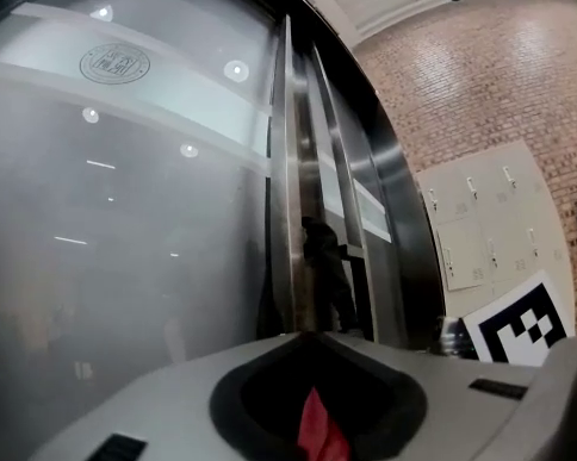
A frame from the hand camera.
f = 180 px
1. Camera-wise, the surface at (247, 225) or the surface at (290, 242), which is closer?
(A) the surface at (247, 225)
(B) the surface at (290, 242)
B
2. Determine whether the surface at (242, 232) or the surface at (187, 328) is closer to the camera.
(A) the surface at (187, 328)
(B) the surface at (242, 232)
A
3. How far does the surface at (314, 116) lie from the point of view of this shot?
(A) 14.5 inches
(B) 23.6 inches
B
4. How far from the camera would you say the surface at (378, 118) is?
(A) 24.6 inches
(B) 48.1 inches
B
